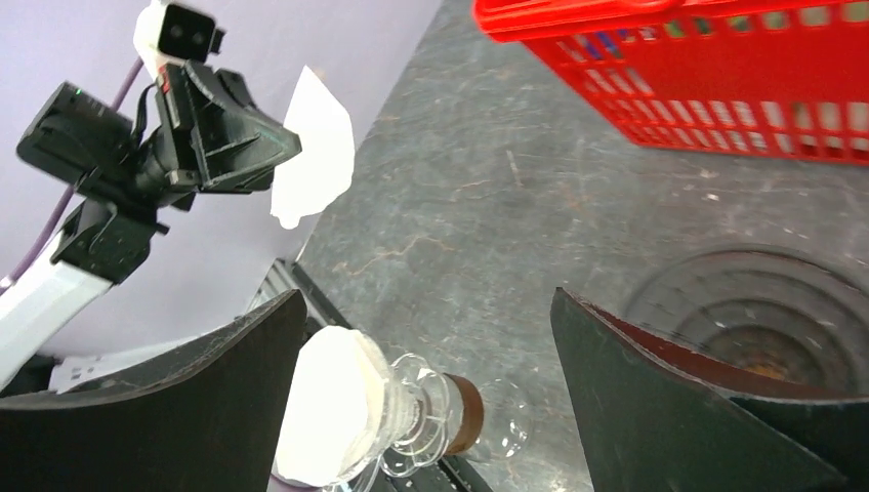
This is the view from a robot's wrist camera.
The approach depth from the fingertips to the dripper seen at (405,410) is about 0.03 meters.
